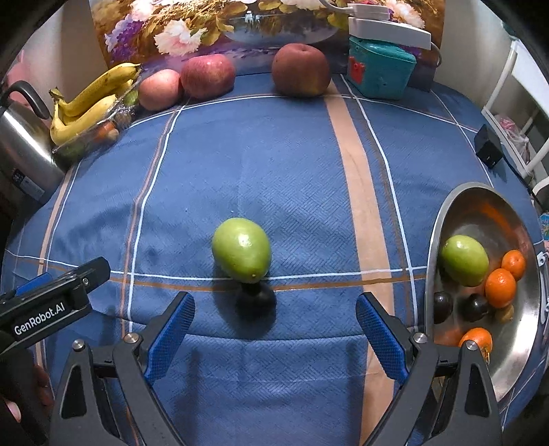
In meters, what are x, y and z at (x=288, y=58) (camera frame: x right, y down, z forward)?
(0.017, -0.203, 0.176)

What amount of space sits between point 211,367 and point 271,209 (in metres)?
0.13

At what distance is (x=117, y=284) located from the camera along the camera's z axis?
152mm

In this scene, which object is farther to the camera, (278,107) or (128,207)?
(278,107)

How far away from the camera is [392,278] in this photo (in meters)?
0.14

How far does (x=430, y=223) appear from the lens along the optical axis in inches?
6.03

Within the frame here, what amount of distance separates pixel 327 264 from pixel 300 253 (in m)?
0.02

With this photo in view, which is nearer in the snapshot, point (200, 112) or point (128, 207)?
point (128, 207)

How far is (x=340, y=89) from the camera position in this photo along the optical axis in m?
0.23

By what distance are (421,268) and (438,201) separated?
7.6 centimetres

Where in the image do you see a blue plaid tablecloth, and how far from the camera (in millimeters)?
(274, 164), 181 millimeters

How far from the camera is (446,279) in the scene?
0.14 metres

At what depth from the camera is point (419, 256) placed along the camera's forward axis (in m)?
0.14

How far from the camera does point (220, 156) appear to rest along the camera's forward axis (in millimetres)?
192

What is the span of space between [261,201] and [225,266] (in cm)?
6.9

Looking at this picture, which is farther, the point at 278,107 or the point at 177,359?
the point at 278,107

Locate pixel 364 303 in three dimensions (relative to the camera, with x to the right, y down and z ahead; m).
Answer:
(0.048, 0.036, 0.100)

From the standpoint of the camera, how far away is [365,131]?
193 mm
